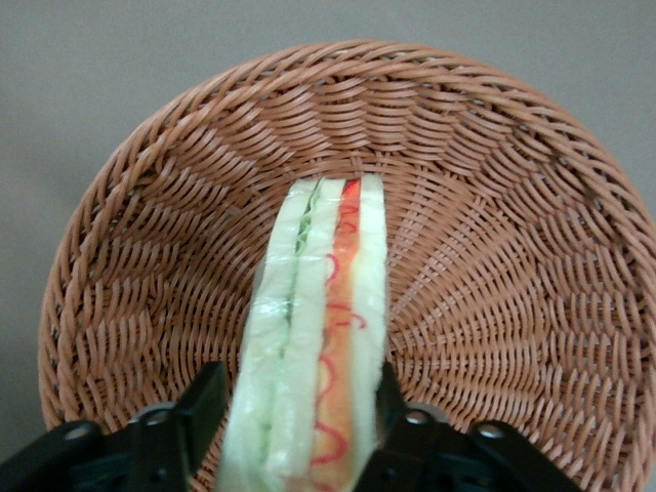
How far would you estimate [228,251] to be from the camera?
219 mm

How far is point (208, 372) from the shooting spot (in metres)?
0.143

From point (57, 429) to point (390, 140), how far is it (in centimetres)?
17.6

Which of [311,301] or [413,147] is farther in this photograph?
[413,147]

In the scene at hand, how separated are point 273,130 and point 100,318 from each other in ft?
0.405

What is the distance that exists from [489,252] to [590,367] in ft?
0.257

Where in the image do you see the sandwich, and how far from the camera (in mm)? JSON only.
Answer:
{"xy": [317, 349], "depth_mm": 134}

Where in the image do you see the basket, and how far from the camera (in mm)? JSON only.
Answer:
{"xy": [533, 256], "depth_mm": 219}

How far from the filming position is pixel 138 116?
21.9 centimetres

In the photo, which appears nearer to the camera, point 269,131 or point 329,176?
point 269,131

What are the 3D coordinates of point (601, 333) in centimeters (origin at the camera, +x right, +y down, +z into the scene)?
(13.7, 4.2, 20.0)

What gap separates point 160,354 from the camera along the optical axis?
8.82 inches

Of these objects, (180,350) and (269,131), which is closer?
(269,131)

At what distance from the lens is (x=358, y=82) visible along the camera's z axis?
17.2 cm

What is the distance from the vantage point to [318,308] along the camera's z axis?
146mm

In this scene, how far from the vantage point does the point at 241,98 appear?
0.167 metres

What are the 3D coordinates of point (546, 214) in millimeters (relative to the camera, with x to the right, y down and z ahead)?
(109, -18, 199)

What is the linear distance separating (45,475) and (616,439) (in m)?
0.233

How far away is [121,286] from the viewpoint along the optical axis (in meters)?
0.196
